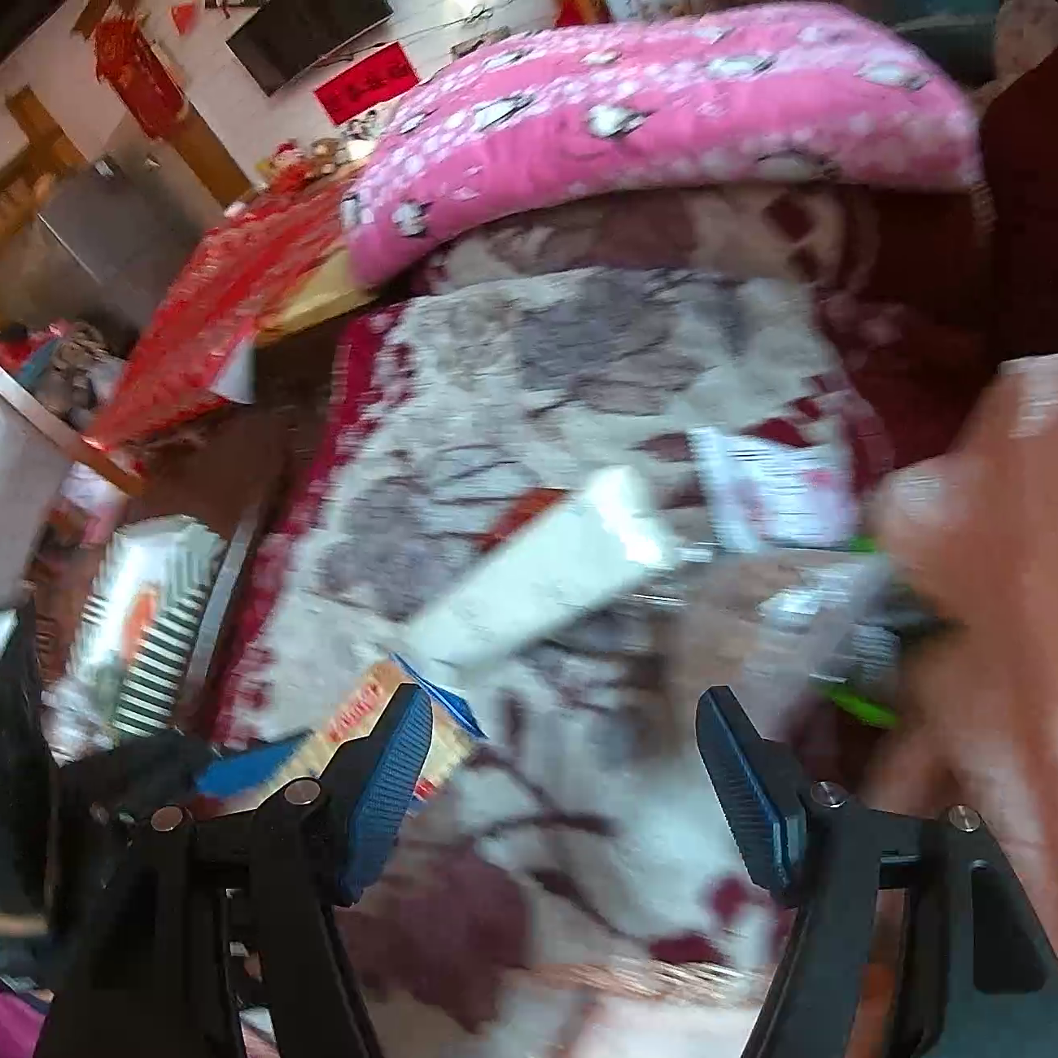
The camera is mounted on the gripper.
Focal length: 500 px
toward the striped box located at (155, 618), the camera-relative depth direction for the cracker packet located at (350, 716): farther
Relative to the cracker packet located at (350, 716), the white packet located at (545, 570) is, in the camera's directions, 3.0 inches to the right, 2.2 inches up and 1.0 inches forward.
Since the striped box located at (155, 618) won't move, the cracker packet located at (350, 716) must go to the left in the image to meet it.
